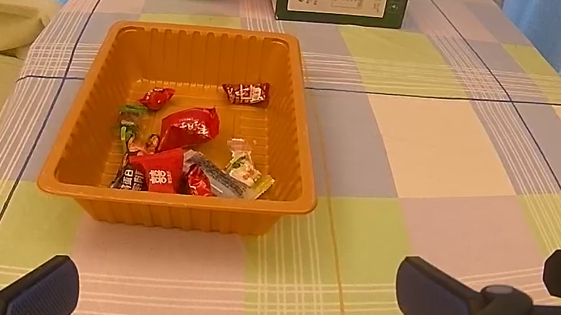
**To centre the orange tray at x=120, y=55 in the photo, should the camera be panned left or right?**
Left.

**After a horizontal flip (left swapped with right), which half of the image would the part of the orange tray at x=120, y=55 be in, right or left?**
Right.

